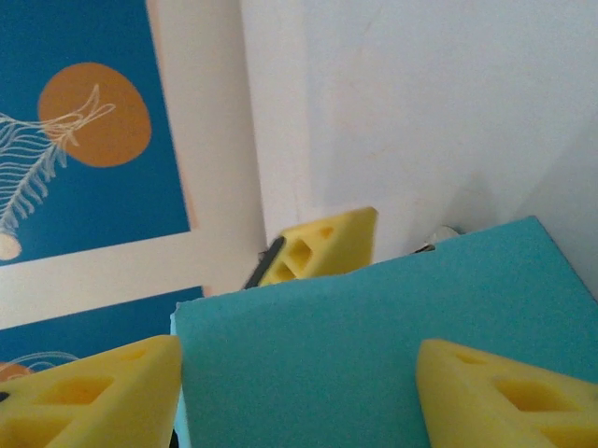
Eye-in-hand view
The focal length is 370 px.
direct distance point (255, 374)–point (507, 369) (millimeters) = 56
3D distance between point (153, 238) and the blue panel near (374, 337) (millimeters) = 650
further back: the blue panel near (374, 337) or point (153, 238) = point (153, 238)
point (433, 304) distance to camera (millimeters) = 104
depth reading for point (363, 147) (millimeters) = 246
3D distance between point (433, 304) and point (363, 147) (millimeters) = 160
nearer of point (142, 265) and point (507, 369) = point (507, 369)
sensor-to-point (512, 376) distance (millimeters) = 71
